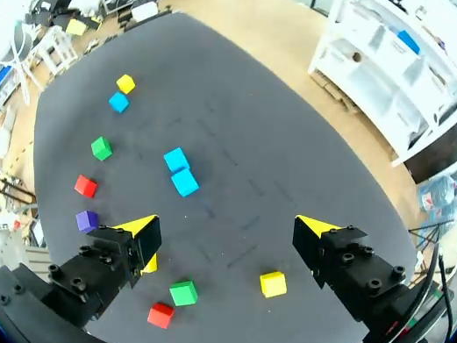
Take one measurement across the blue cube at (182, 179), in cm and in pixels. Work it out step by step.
Physical size: about 3.6 cm
Edge pixels: (178, 172), (190, 192)
Apparent size = sqrt((190 - 178)^2 + (192 - 172)^2) = 23 px
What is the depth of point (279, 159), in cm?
32.2
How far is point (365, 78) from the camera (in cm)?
126.3
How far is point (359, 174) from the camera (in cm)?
31.3
